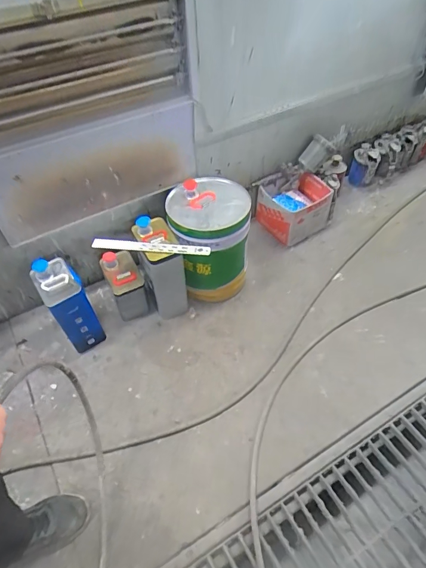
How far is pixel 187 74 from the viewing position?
3.616 ft

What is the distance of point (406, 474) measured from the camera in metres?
1.02

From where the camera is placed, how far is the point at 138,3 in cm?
129.7

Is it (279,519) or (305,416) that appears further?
(305,416)

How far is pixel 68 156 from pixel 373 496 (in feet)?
4.22

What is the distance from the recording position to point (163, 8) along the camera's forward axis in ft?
3.45

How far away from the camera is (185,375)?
47.55 inches

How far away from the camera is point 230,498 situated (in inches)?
37.88

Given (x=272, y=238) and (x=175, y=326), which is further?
(x=272, y=238)

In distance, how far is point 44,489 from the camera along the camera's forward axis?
100.0 cm

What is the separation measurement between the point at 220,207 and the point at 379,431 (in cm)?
80.0

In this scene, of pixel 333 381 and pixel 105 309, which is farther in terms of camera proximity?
pixel 105 309

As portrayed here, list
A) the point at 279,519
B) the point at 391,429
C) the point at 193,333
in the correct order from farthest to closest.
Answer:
the point at 193,333 → the point at 391,429 → the point at 279,519

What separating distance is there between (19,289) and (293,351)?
0.96m

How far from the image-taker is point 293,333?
128.5 centimetres

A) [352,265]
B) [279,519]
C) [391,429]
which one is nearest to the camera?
[279,519]

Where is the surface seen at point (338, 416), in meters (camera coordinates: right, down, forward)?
(0.363, 0.382, 1.086)

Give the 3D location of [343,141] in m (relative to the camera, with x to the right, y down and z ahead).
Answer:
(0.572, -0.624, 1.641)

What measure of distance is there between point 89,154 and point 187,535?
1.09 meters

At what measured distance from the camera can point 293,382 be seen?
1.16m

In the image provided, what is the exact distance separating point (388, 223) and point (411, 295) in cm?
39.6

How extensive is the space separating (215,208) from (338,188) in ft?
2.34

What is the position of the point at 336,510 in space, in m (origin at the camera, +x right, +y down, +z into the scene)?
(0.324, 0.593, 0.983)
